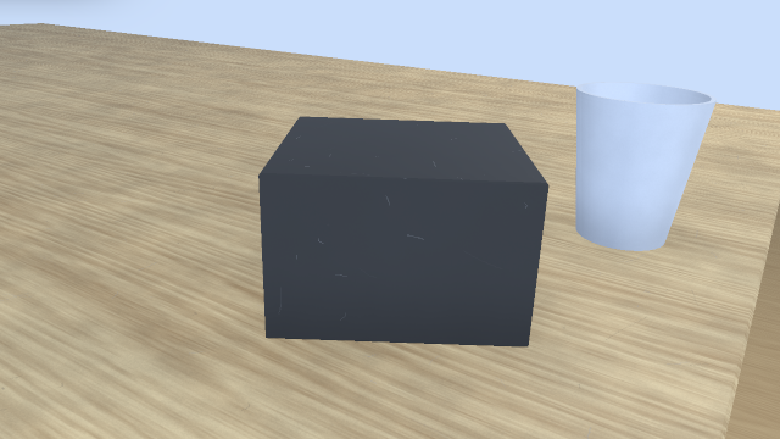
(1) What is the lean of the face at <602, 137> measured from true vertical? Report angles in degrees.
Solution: 7
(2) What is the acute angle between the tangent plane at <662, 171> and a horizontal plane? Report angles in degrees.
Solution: 82
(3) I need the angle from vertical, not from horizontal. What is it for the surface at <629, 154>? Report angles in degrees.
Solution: 7
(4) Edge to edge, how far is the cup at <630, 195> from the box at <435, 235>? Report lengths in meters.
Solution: 0.059
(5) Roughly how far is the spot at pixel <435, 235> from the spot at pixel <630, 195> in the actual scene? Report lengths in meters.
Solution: 0.179
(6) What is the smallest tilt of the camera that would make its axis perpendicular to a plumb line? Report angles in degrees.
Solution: 21
